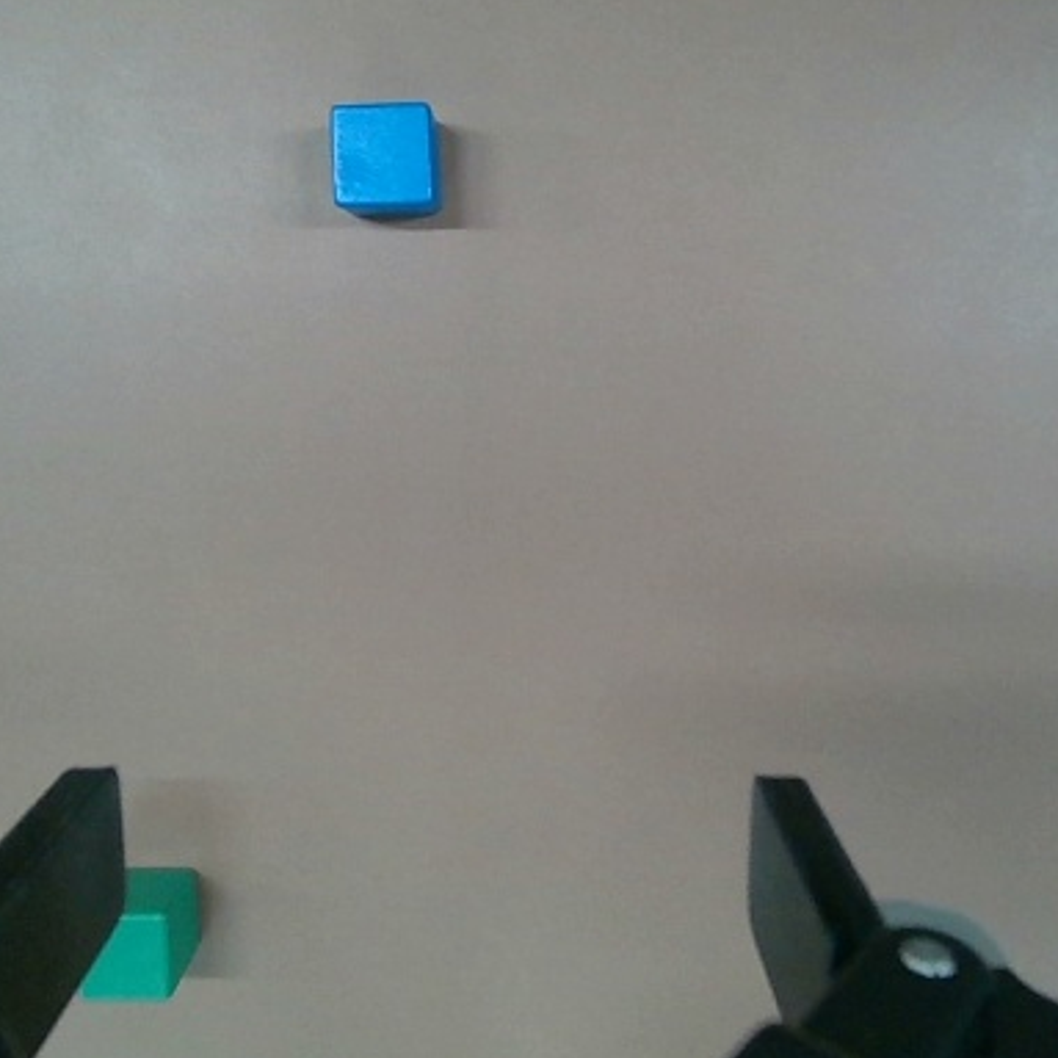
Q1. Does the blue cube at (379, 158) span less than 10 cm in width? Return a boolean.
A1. true

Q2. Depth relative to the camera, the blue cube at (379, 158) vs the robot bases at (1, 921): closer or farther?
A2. farther

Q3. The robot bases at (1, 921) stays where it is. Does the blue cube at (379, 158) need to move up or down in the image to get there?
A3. down

